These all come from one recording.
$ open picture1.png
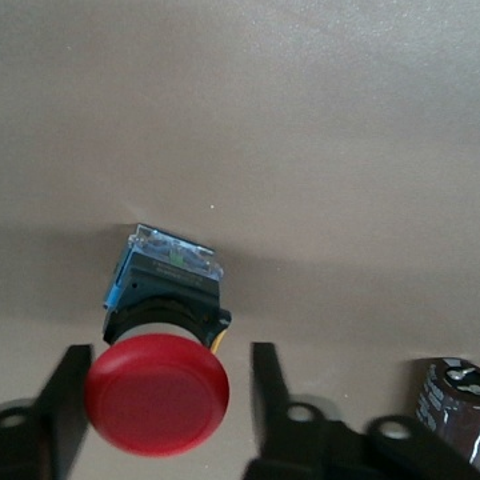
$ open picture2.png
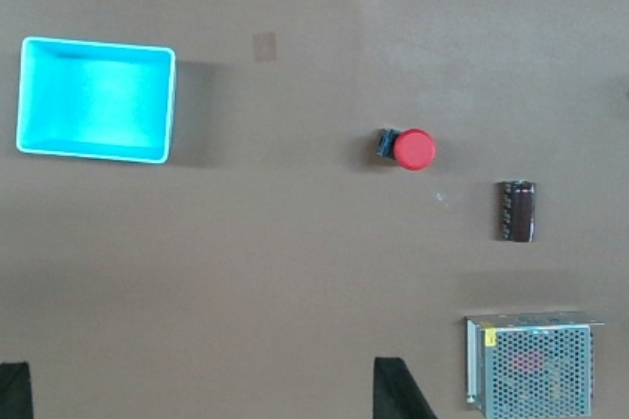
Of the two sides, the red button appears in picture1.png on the left.
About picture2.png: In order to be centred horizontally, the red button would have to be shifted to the left.
